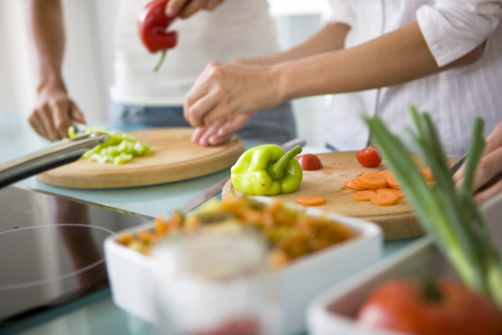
Report the depth value at the wooden cutting board seen at (344, 199). In metres, please. Round it.
Answer:
0.87 m.
What's the camera depth reading for the green bell pepper seen at (267, 170), in metres? Round it.
Answer:
0.92 m.
The knife seen at (222, 182) is it farther from camera than pixel (454, 230)? (yes/no)
Answer:
Yes.
Pick the nearer of pixel (440, 228) and pixel (121, 177).
Answer:
Pixel (440, 228).
At what distance from the camera does pixel (75, 191) appear, in metres? Round it.
Answer:
1.03 m.
